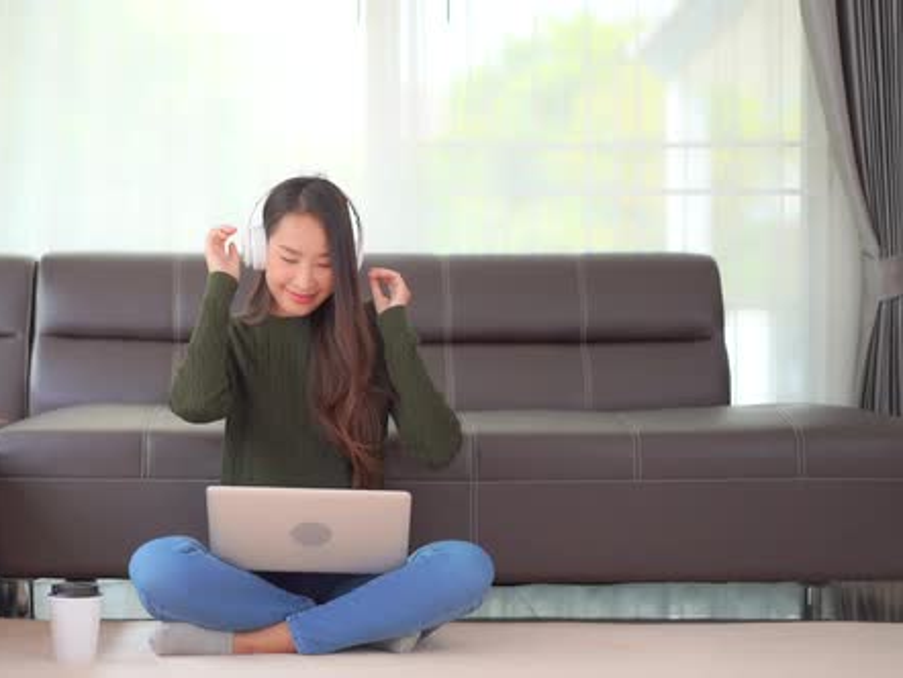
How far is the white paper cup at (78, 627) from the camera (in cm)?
281.1
